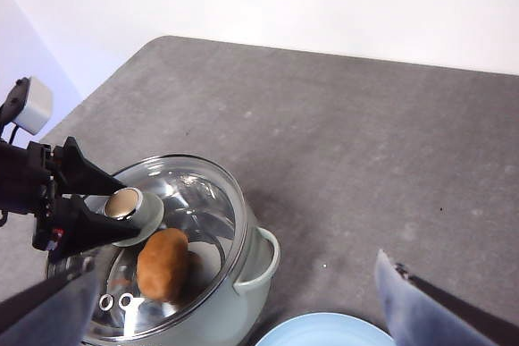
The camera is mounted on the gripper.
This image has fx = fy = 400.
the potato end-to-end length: 0.089 m.
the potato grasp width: 0.063 m.
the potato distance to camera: 0.465 m.
